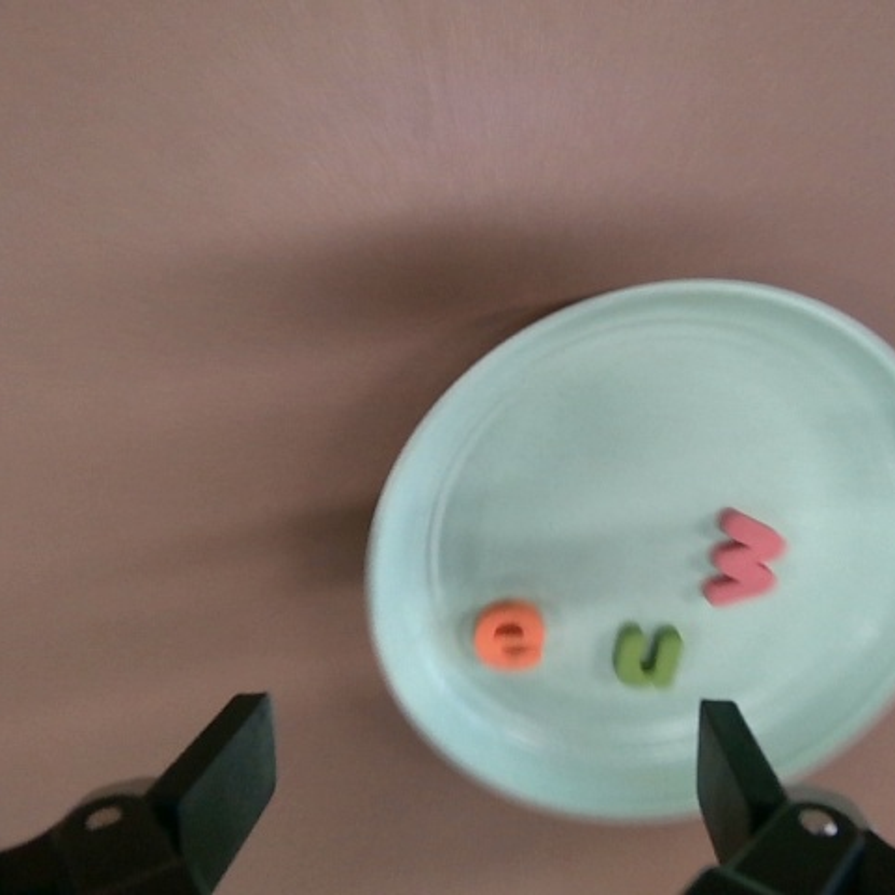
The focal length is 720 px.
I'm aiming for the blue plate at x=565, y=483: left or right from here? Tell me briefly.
Right, as far as I can tell.

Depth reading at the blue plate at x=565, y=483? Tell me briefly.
Estimated at 246 mm.

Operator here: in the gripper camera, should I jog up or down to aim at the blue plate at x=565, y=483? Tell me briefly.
Up, as the camera sees it.

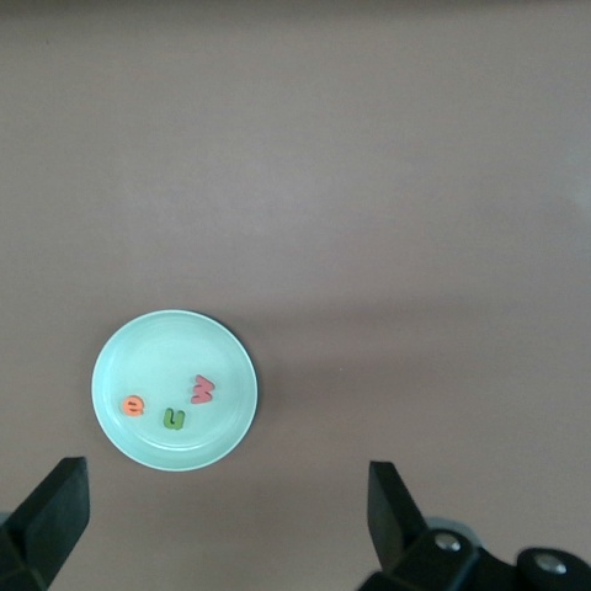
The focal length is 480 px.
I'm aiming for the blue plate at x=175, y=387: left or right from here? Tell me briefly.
Left, as far as I can tell.

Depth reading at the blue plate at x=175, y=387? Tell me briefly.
Estimated at 591 mm.

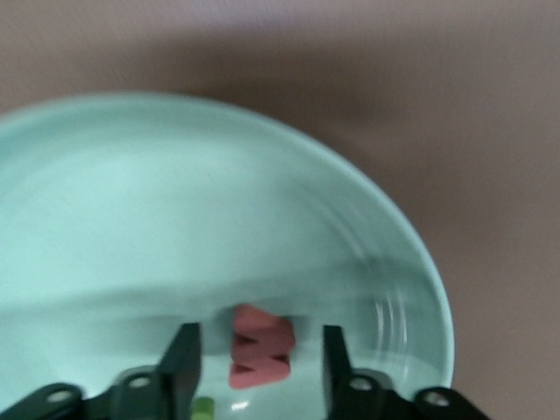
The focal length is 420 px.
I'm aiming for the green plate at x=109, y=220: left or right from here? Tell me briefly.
Left, as far as I can tell.

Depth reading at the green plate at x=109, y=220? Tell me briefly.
Estimated at 148 mm.

